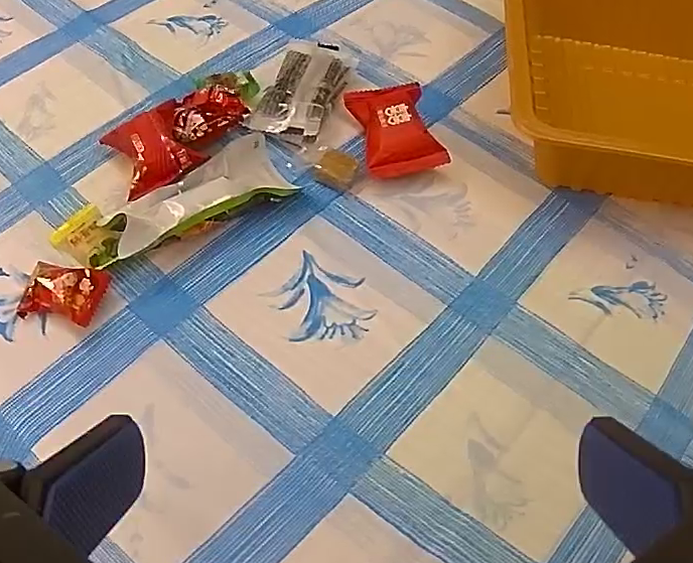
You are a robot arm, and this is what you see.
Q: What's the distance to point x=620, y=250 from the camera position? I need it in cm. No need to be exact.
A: approx. 42 centimeters
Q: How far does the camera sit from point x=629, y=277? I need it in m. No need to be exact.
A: approx. 0.41 meters
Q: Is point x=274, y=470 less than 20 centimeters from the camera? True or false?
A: false
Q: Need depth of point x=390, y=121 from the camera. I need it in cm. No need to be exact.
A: approx. 43 centimeters
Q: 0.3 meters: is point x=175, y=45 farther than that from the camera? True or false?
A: true
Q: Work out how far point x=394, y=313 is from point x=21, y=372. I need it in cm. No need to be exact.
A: approx. 19 centimeters
